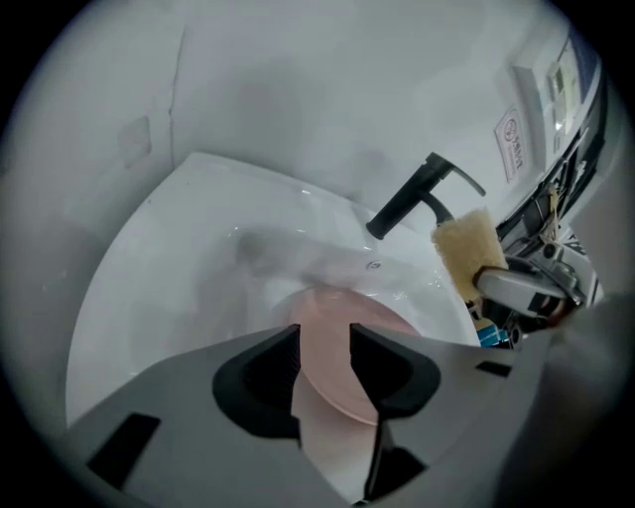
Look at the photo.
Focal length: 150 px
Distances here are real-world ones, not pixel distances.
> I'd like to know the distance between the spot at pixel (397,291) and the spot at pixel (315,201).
30.4 cm
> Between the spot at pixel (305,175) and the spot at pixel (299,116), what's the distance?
9.8 cm
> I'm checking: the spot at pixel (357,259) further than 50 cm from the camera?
no
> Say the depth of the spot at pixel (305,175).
25.2 cm
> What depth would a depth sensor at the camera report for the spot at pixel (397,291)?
35.8 cm
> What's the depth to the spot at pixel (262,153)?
21.1 cm
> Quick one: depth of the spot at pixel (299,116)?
17.6 cm
